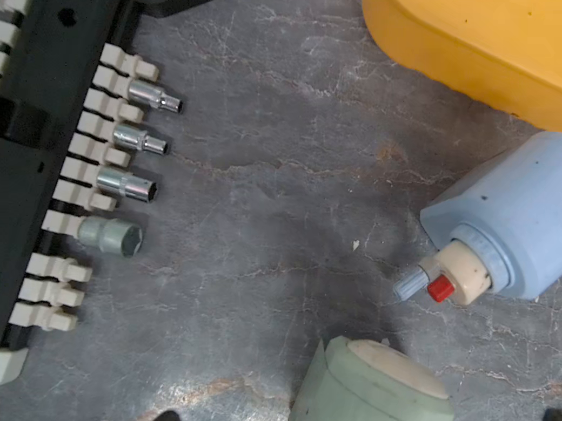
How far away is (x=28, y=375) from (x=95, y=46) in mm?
164

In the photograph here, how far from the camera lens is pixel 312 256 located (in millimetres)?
216

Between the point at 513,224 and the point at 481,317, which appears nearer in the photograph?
the point at 513,224

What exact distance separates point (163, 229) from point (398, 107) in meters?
0.16

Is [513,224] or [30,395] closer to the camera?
[513,224]

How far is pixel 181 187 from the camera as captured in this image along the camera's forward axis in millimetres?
224

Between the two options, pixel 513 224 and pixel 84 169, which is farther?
pixel 84 169

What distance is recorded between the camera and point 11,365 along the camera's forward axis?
206mm

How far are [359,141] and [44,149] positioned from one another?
16.4cm

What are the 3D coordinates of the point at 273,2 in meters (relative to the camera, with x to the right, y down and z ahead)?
(-0.002, -0.119, 0.234)

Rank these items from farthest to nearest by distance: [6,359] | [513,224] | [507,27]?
[507,27] → [6,359] → [513,224]

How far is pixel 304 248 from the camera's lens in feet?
0.71

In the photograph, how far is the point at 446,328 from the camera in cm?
20.6

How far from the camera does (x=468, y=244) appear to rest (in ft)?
0.46

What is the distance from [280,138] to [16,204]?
0.13 m

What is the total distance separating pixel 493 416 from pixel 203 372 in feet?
0.58

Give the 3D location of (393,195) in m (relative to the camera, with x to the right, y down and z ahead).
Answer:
(0.071, -0.009, 0.218)

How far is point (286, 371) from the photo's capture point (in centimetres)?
20.9

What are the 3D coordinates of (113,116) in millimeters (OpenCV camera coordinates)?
(-85, -46, 218)

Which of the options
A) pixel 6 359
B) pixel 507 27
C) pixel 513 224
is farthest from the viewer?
pixel 507 27

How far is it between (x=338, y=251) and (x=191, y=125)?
0.358 feet

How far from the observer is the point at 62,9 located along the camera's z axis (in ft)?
0.73

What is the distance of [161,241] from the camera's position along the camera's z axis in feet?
0.72
